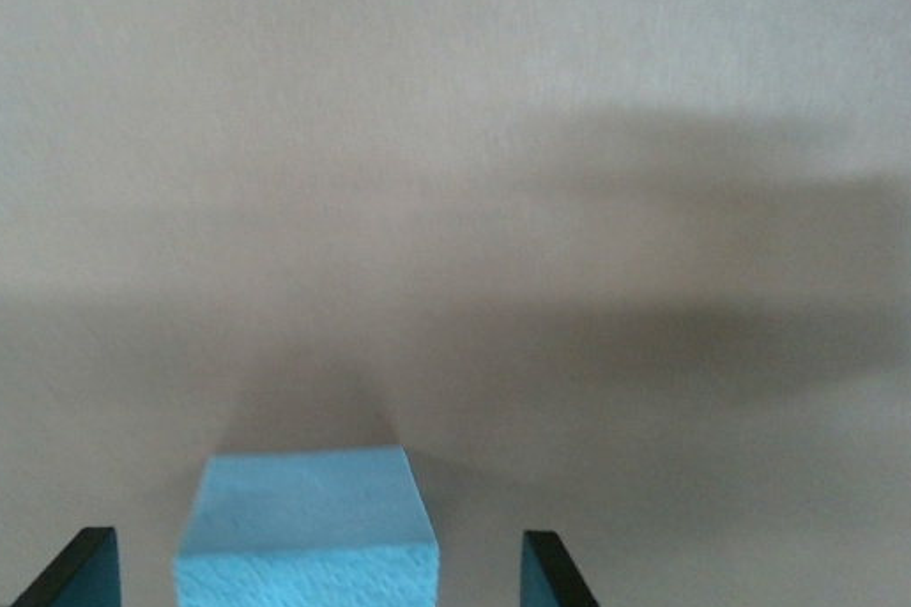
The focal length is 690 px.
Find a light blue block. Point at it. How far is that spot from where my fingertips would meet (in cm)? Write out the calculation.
Where the fingertips would meet: at (319, 569), depth ≈ 16.4 cm
Light blue block: at (305, 588), depth ≈ 14.7 cm
Ahead = object depth - fingertip depth = 14.7 - 16.4 = -1.7 cm
Right of the fingertips ≈ -0.2 cm
Down from the fingertips ≈ -0.2 cm
Distance = sqrt(ahead^2 + right^2 + down^2) = sqrt((-1.7)^2 + (-0.2)^2 + (-0.2)^2) = 1.7 cm
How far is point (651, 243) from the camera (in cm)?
20.6
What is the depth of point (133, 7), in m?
0.184
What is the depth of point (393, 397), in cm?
20.8
